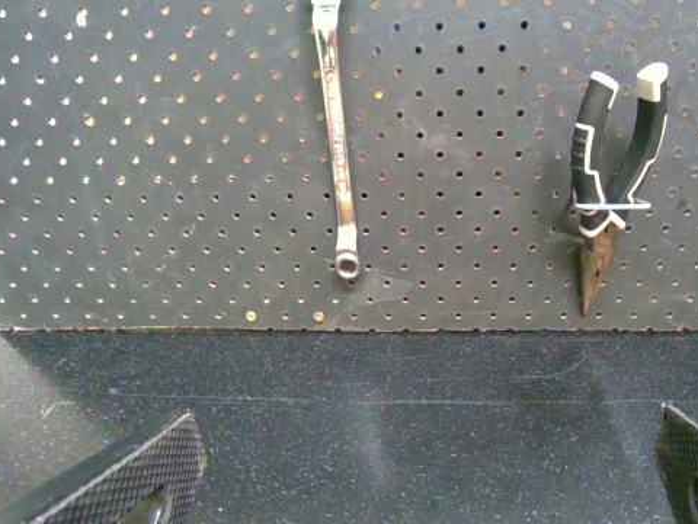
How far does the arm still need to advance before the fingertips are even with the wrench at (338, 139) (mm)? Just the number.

236

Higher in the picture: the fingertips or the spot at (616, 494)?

the fingertips

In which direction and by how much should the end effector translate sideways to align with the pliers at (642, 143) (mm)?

right 121

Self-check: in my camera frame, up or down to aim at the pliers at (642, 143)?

up

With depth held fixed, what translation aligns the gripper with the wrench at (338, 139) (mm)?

left 67, then up 9

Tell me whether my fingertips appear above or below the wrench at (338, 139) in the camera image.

below

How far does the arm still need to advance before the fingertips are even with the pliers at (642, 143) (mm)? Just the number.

222

